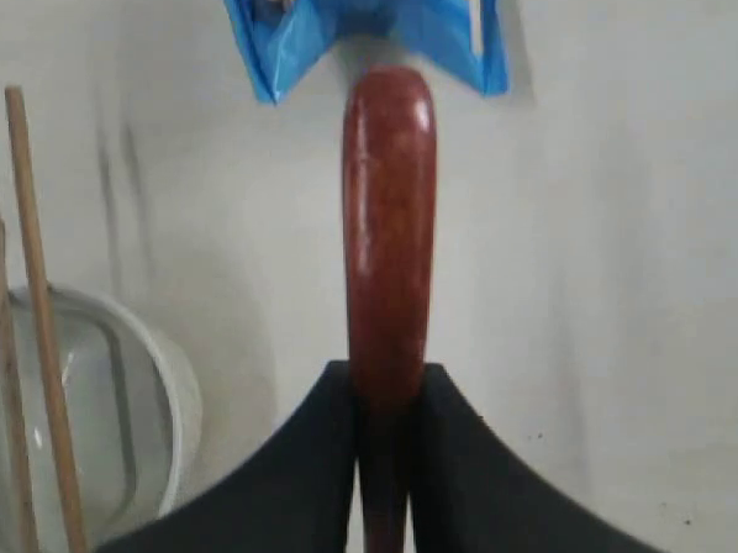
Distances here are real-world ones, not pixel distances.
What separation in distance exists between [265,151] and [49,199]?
4.99 inches

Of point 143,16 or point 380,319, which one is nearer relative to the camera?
point 380,319

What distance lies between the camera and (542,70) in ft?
0.840

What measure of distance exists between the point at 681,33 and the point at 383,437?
0.222 m

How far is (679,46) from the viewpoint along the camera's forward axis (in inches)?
9.50

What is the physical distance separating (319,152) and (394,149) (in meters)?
0.211

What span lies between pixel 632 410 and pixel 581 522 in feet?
0.628

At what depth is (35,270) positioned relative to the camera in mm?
251

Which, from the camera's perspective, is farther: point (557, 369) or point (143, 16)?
point (143, 16)

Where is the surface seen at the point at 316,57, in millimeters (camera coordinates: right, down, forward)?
(-20, -84, 231)

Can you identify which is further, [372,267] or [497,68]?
[497,68]

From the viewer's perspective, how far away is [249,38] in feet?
0.738

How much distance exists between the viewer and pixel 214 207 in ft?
0.974

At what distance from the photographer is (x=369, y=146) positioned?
0.255 feet

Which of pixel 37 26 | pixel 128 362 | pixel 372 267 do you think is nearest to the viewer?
pixel 372 267

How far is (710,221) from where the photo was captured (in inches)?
9.22

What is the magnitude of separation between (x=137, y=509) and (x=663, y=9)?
31.3 cm

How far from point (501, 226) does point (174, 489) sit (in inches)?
6.53

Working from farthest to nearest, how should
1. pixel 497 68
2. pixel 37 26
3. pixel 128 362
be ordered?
pixel 37 26, pixel 128 362, pixel 497 68

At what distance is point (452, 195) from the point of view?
26.3 centimetres

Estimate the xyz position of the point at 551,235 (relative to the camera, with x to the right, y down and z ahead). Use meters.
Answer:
(0.075, -0.017, 0.251)

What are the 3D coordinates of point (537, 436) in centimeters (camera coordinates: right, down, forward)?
(6.8, 6.4, 24.9)

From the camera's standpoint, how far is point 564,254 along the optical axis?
0.249m
